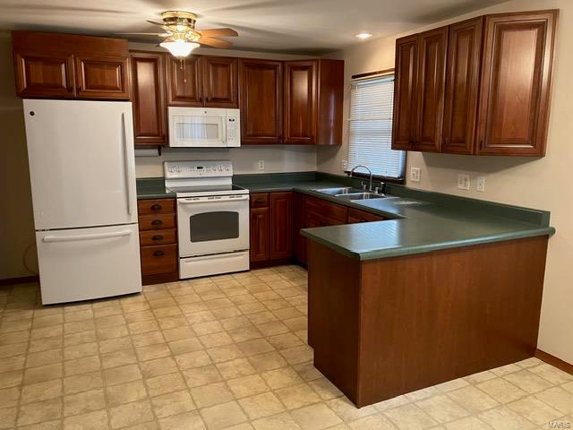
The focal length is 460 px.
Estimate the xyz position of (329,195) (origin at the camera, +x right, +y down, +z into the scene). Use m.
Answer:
(0.40, -0.18, 4.23)

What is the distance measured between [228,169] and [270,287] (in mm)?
1427

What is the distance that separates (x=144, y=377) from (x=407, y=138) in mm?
2465

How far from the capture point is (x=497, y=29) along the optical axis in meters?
2.71

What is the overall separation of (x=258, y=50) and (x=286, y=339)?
3.15 metres

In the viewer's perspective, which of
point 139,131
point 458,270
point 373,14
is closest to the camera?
point 458,270

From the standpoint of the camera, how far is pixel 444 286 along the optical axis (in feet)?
8.34

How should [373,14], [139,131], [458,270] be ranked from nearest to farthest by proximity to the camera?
[458,270] → [373,14] → [139,131]

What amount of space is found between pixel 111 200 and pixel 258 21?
6.20 feet

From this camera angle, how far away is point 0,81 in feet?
13.4

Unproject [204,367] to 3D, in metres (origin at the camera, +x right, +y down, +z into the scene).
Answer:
(-0.51, 0.95, 2.85)

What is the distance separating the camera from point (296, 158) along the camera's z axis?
5.43m

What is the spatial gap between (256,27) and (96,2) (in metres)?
1.27

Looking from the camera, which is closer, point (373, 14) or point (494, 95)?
point (494, 95)

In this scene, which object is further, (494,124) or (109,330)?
(109,330)

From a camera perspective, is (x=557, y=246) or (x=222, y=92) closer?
(x=557, y=246)

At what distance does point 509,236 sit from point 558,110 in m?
0.80

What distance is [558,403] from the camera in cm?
247

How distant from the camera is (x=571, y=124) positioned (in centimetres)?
264

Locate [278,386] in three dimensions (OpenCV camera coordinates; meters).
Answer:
(-0.04, 0.99, 2.63)

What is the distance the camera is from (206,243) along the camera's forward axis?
4504 mm

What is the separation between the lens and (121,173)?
3.83 m

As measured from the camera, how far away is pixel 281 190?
4.79 metres
